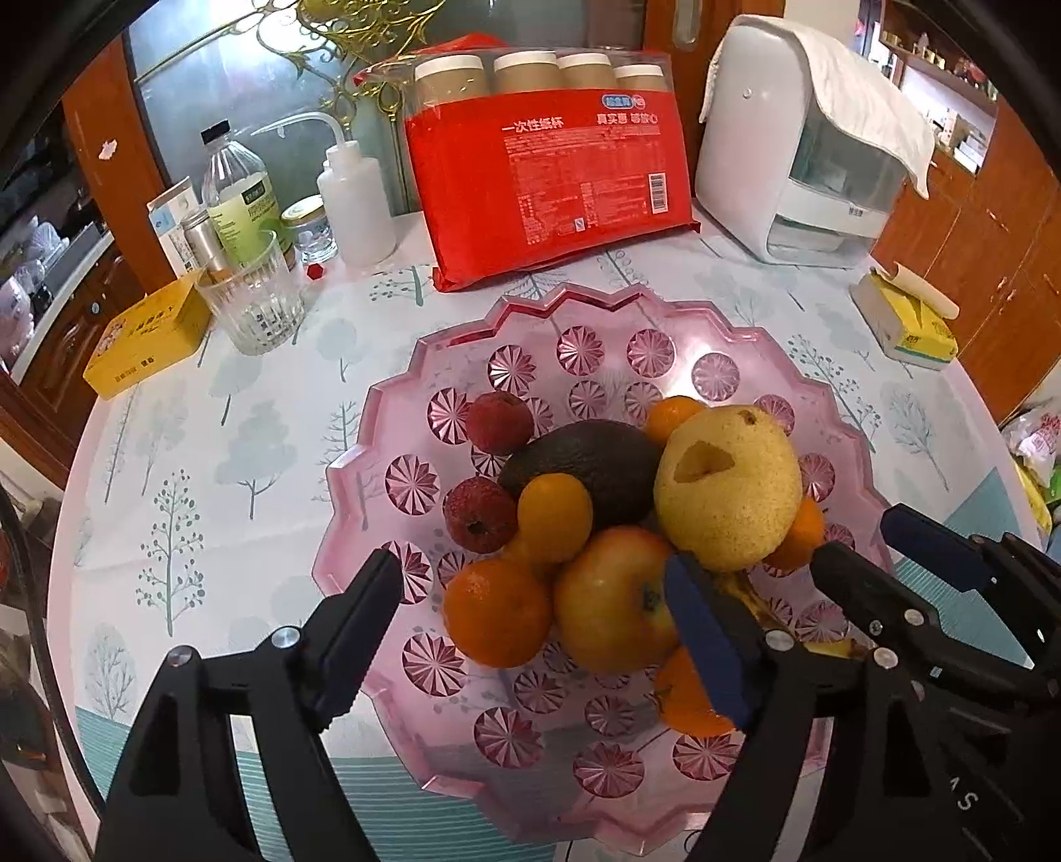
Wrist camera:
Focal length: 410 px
Q: Sweeping a ruler's edge top-to-bottom across the picture, which object does it meet first, the apple or the dark avocado?
A: The dark avocado.
Q: To tow the yellow pear further from the centre of the photo, which side of it should the rope be tied to, left or right?
A: Right.
Q: If a printer prints this photo starting from its bottom edge, which of the dark avocado or the apple gets printed first?
A: The apple.
Q: If the image is split into two equal columns numbered 0 and 1 from the right, which holds the yellow pear, column 1 or column 0?
A: Column 0.
